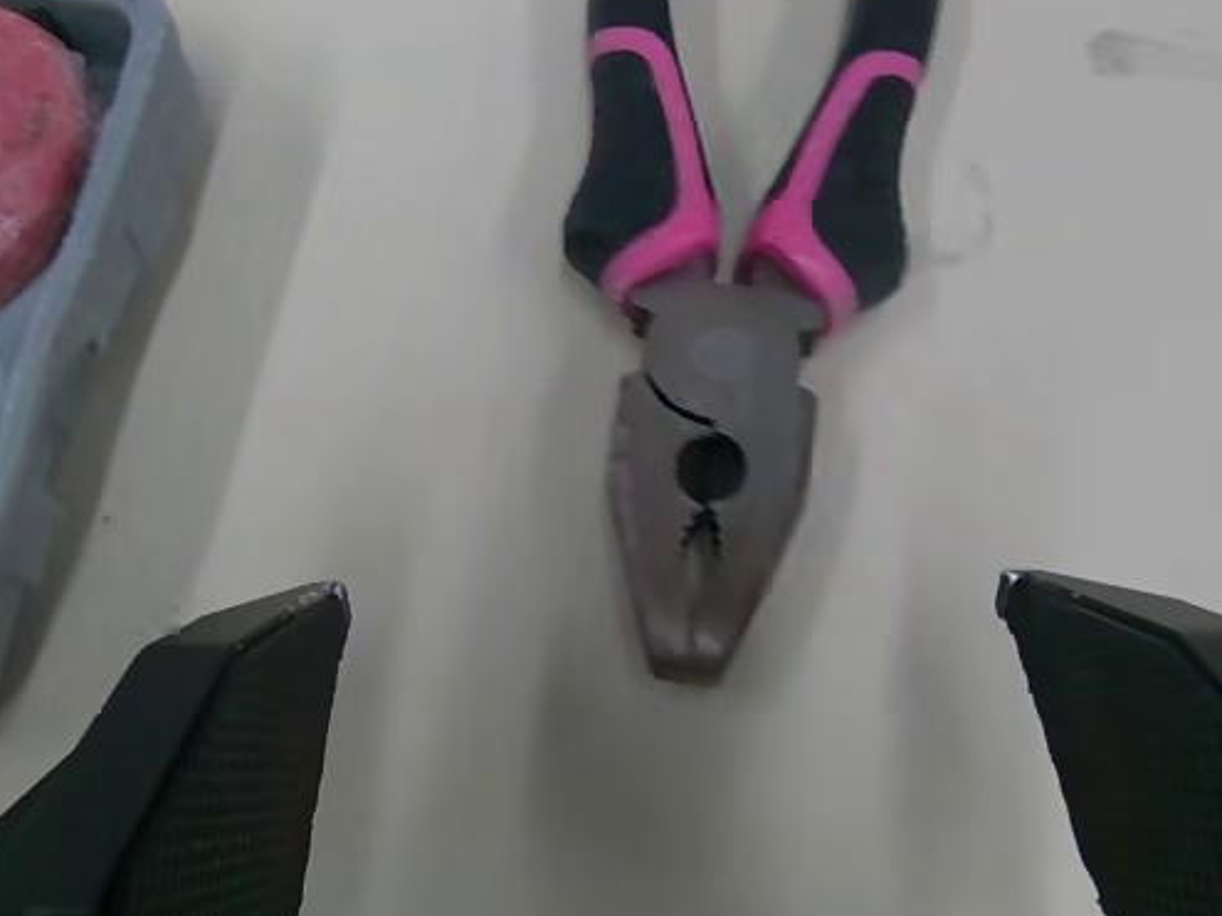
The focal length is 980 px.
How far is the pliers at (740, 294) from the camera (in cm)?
14.2
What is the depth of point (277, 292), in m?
0.15
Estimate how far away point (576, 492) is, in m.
0.14
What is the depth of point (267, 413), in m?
0.15
